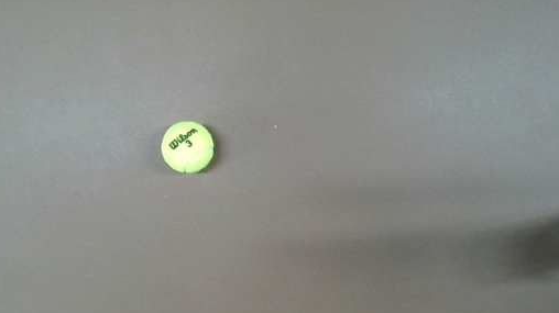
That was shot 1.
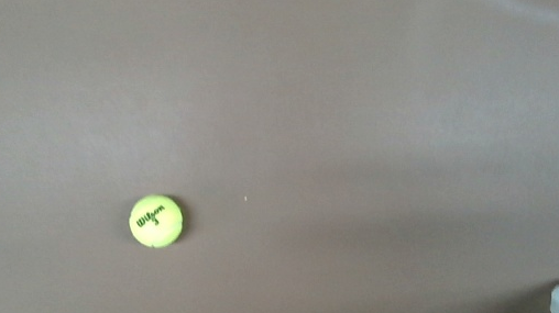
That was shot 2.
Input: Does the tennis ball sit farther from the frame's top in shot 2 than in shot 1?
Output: yes
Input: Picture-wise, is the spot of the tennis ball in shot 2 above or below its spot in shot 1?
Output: below
